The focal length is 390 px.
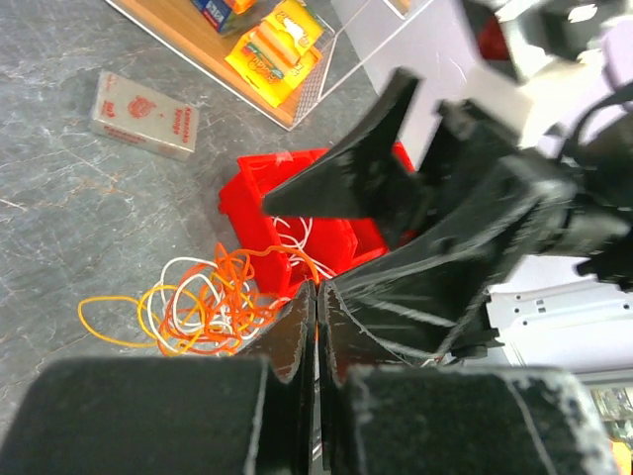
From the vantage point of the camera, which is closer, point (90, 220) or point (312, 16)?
point (90, 220)

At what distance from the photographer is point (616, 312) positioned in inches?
17.55

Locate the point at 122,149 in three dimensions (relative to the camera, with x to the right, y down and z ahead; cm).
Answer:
(-22.6, -10.0, 43.5)

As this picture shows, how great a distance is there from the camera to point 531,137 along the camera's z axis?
17.1cm

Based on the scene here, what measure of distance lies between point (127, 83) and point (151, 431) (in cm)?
49.5

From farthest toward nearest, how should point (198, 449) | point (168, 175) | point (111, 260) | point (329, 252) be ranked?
point (329, 252)
point (168, 175)
point (111, 260)
point (198, 449)

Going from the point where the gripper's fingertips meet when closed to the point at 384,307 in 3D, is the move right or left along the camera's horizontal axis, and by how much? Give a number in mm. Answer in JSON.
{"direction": "right", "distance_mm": 30}

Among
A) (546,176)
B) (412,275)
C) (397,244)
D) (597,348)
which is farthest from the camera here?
(597,348)

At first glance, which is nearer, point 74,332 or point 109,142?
point 74,332

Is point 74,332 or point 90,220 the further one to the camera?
point 90,220

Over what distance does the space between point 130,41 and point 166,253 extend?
0.945 feet

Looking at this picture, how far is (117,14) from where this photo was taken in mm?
494

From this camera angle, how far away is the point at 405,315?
17.7 centimetres

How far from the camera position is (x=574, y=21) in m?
0.147

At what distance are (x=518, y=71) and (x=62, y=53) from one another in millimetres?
478

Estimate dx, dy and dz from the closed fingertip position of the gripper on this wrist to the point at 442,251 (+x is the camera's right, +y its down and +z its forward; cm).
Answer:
(5.1, -1.4, 0.7)

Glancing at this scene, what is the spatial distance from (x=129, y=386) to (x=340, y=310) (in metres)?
0.081

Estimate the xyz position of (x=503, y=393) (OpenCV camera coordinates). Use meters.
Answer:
(0.015, 0.013, 0.032)

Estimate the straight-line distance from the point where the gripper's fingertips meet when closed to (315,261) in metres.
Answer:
0.385

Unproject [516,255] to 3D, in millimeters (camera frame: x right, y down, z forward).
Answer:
(77, 7, 153)

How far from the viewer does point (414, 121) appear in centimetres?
86.2

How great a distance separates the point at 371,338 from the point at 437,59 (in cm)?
85.1

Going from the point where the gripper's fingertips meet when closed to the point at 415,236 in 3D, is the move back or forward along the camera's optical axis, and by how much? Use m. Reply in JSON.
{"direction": "forward", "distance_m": 0.082}

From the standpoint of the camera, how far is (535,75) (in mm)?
166

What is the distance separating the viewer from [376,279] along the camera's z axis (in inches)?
6.48

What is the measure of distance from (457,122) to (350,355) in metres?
0.160

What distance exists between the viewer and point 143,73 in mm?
488
